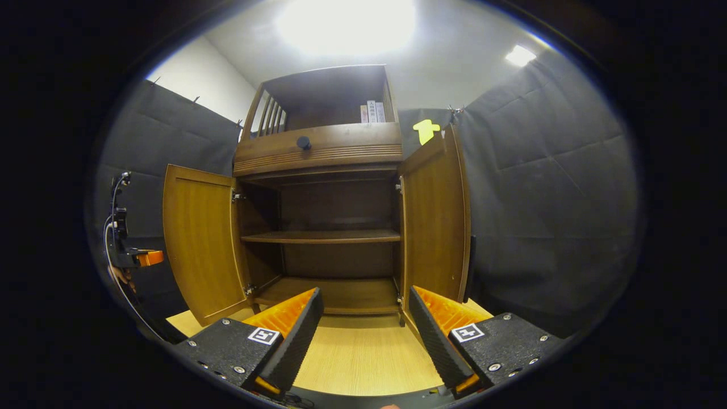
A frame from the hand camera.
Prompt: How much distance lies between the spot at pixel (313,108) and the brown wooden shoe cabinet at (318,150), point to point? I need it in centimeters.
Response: 59.4 cm

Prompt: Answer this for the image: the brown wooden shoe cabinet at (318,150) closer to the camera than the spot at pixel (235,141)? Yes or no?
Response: Yes

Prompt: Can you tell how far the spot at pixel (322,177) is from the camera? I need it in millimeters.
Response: 611 mm

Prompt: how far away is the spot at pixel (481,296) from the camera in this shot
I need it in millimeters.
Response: 738 mm

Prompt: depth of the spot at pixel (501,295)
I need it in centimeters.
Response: 61.8 cm

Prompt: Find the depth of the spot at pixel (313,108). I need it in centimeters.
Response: 85.6 cm

